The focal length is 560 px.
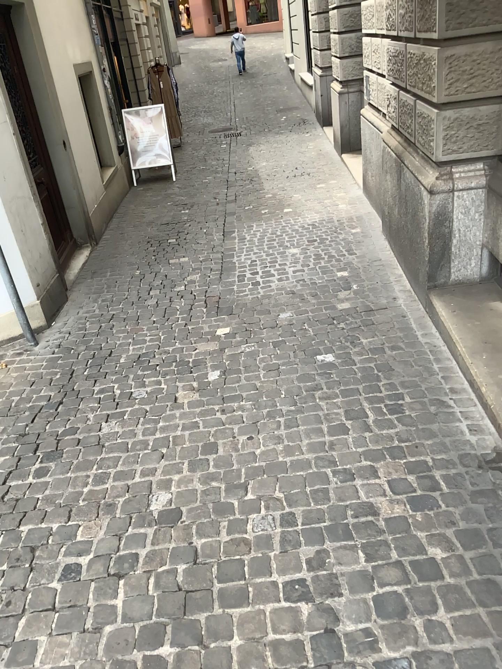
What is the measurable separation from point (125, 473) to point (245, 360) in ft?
3.57

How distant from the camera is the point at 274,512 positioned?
2139mm

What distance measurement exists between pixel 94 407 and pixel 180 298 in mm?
1547

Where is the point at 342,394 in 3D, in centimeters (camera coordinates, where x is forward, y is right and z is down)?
(284, 47, 34)

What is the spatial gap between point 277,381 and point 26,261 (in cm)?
207

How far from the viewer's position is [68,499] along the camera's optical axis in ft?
7.72

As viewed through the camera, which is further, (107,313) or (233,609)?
(107,313)

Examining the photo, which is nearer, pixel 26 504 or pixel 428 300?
pixel 26 504

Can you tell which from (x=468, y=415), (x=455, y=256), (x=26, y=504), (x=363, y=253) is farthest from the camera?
(x=363, y=253)

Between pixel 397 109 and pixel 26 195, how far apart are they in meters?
2.64

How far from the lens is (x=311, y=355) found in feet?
10.7

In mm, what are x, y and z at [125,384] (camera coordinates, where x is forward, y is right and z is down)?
(3238, -723, 331)

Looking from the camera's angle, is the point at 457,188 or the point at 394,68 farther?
the point at 394,68

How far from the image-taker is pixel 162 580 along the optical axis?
190cm

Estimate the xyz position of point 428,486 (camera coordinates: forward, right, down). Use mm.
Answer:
(2158, 694, 616)

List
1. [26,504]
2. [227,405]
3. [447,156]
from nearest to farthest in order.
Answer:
[26,504], [227,405], [447,156]

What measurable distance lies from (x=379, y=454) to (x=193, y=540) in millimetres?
859

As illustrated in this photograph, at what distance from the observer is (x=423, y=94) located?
10.3 feet

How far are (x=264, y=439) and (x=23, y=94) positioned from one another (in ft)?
11.9

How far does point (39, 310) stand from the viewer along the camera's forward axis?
157 inches

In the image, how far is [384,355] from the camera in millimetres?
3154

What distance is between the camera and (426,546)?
190 centimetres

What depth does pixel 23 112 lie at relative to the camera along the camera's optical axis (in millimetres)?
4410
